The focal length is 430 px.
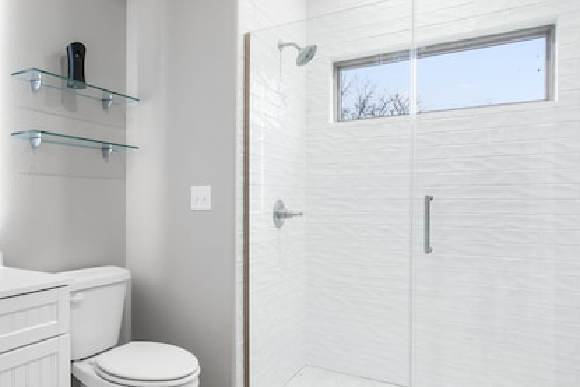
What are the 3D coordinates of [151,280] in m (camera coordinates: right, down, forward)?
(-0.72, 0.45, 2.17)

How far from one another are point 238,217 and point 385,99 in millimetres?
982

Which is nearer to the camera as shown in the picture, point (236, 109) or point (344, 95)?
point (236, 109)

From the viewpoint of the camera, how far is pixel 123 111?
2.24 meters

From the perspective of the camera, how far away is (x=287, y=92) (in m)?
2.37

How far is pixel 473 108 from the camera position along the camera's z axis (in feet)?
7.06

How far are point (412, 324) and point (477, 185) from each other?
71 cm

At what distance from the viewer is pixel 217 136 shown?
2045 mm

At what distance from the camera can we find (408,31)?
85.8 inches

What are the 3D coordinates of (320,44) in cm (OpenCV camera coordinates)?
(15, -78, 233)

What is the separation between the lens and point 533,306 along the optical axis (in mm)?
2065

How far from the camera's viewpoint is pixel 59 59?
1896mm

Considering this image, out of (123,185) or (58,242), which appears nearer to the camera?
(58,242)

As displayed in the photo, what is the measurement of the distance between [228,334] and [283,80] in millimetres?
1325

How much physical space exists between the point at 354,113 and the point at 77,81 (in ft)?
4.64

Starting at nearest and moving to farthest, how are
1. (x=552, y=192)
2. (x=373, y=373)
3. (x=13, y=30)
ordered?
(x=13, y=30)
(x=552, y=192)
(x=373, y=373)

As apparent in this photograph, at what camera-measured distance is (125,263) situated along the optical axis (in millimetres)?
2229

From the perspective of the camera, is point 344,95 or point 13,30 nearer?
point 13,30

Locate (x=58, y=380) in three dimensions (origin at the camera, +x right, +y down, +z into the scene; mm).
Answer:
(-760, 614, 1318)

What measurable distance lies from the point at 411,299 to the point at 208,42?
5.14 ft

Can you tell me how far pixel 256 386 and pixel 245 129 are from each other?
4.12 feet

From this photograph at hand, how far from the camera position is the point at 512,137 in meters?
2.09

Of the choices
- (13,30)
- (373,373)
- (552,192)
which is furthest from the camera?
(373,373)
